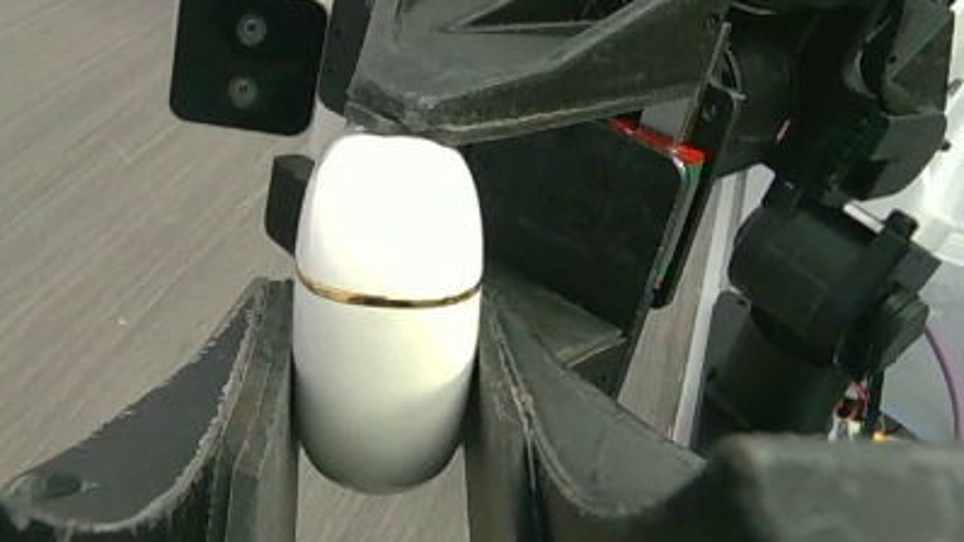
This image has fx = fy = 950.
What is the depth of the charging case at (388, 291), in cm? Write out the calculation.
Real span: about 4.4 cm
Edges: (388, 136), (388, 492)
Span in pixels = 492 - 136 = 356 px
Depth = focal length * real span / span in pixels = 950 * 4.4 / 356 = 11.7 cm
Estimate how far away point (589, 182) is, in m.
0.20
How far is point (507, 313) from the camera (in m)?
0.13
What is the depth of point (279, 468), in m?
0.10
